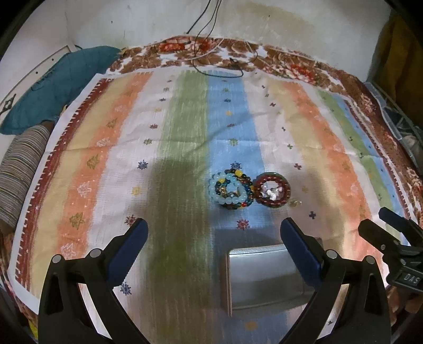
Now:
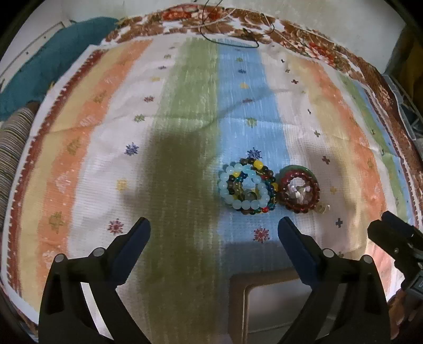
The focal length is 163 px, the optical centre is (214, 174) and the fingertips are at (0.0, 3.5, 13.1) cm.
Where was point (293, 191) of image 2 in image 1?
[265, 190]
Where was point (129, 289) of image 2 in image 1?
[139, 265]
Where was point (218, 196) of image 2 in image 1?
[208, 196]
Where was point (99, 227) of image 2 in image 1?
[117, 222]
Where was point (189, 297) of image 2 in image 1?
[188, 273]
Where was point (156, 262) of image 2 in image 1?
[162, 244]
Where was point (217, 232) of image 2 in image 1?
[208, 221]
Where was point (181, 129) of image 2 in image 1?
[180, 150]
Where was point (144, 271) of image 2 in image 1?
[152, 251]
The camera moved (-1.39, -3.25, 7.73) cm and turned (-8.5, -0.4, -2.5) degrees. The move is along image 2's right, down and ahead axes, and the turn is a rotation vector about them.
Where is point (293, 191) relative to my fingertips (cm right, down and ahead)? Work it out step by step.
Same point in image 1: (265, 190)
Lens distortion: too large to triangulate
Depth ≈ 21.0 cm
Right of the camera ≈ 11.1 cm
Down from the camera ≈ 2.3 cm
Offset = (right, down, depth) - fingertips = (11.1, 2.3, 21.0) - (0.0, 3.5, 13.1) = (11.1, -1.2, 7.9) cm
Would the fingertips close on that exact spot? no
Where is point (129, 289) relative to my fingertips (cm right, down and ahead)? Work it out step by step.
Same point in image 1: (139, 265)
Lens distortion: too large to triangulate
Depth ≈ 14.1 cm
Right of the camera ≈ -10.3 cm
Down from the camera ≈ 13.9 cm
Offset = (right, down, depth) - fingertips = (-10.3, 13.9, 14.1) - (0.0, 3.5, 13.1) = (-10.3, 10.4, 1.0) cm
Would the fingertips close on that exact spot? no
